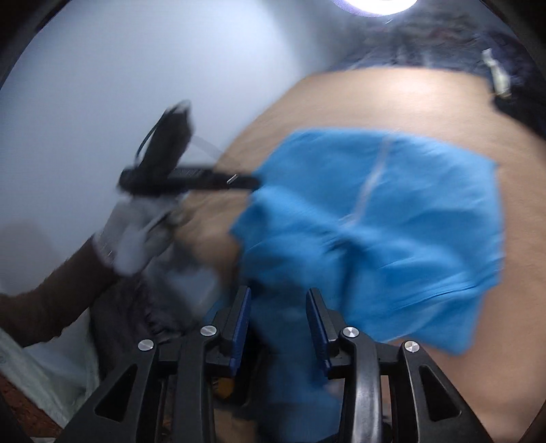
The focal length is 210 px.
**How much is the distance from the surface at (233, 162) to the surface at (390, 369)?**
~53 centimeters

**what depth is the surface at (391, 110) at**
About 36 centimeters.

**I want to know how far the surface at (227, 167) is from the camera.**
Approximately 51 centimeters.

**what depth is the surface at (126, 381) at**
5 centimeters.

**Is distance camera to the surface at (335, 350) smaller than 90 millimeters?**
Yep.

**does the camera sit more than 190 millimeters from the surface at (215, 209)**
Yep.

